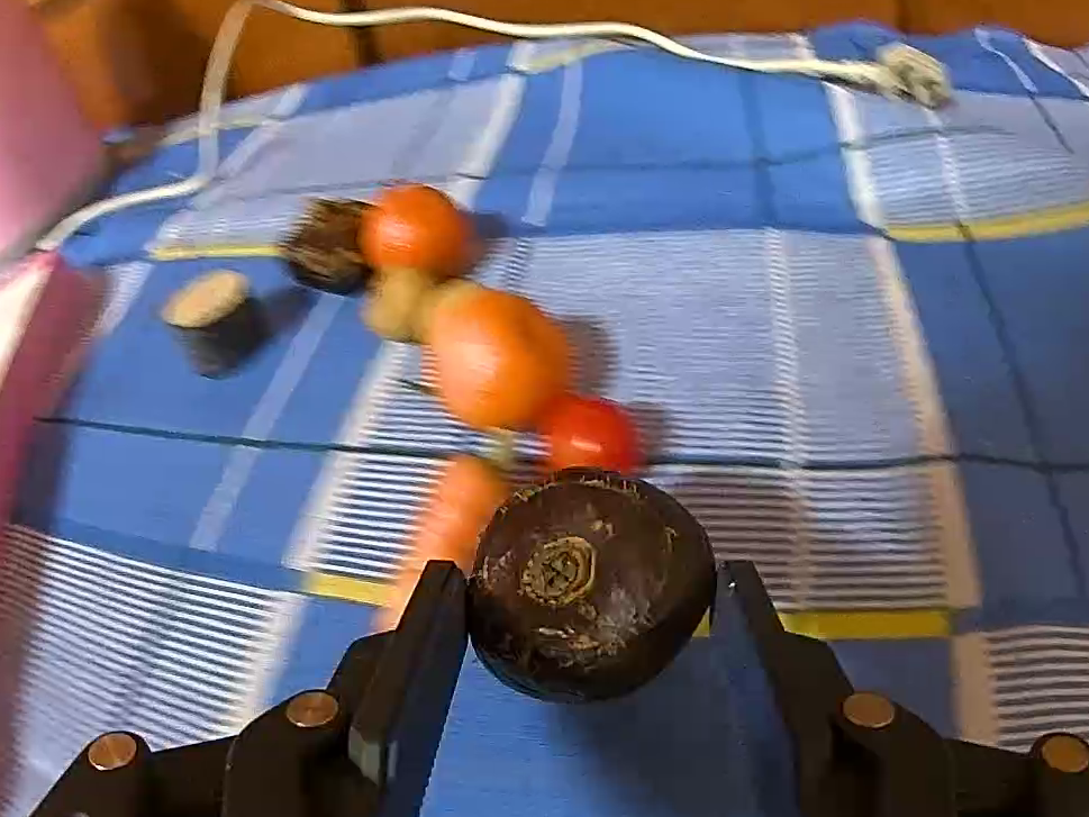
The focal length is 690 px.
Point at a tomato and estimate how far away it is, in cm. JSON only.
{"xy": [592, 432], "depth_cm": 17.1}
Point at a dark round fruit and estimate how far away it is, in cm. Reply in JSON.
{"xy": [592, 579], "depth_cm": 10.8}
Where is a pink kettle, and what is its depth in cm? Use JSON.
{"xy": [18, 133], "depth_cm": 32.4}
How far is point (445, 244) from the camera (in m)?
0.242
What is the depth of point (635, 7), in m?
0.405
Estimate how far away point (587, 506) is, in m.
0.117
